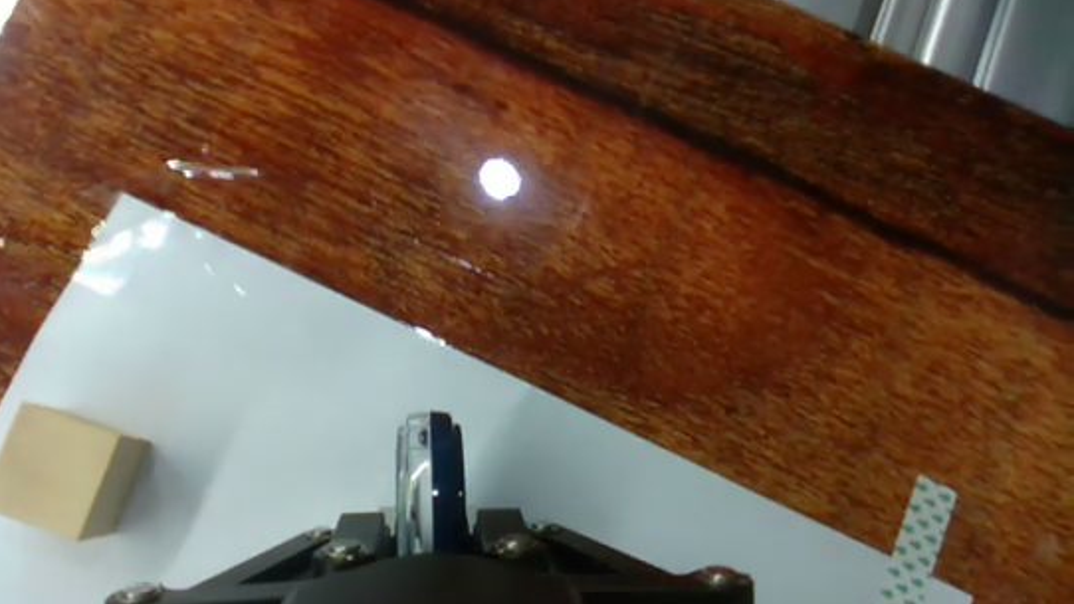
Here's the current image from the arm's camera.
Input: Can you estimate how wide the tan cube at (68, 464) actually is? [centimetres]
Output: Close to 3.7 cm.
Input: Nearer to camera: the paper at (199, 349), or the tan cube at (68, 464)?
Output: It's the tan cube.
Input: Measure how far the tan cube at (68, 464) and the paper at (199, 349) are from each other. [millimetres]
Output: Estimated: 54 mm.
